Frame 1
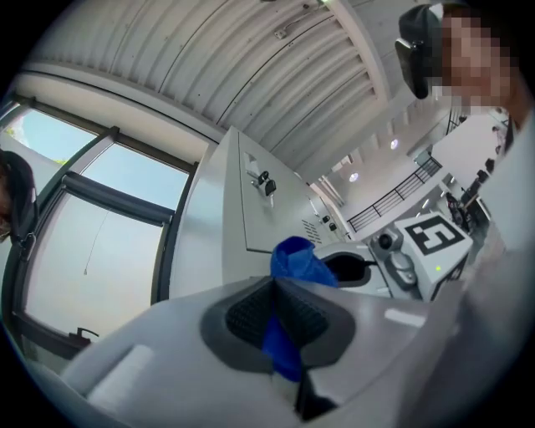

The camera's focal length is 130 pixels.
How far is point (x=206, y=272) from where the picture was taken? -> The depth is 12.4 centimetres.
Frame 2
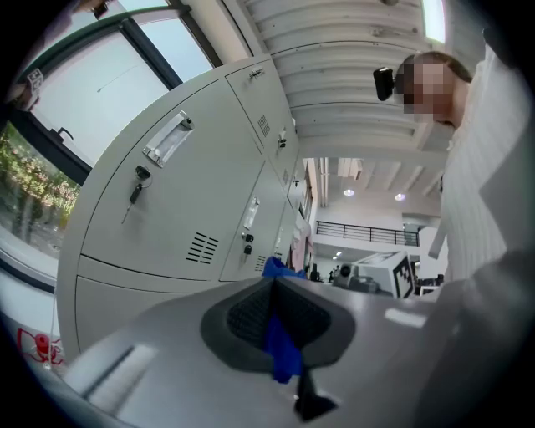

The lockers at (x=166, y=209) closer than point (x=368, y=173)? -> yes
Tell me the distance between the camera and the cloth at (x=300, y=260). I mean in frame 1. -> 11.3 centimetres.
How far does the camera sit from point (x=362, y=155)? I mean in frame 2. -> Roughly 141.2 centimetres.
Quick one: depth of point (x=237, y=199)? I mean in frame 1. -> Depth: 17.6 centimetres.
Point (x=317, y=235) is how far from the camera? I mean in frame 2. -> The camera is 661.5 centimetres from point (x=317, y=235).
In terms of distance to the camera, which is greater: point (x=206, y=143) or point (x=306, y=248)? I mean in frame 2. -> Point (x=306, y=248) is further.
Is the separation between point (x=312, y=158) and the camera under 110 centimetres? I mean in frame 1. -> no
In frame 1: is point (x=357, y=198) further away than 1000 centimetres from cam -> no
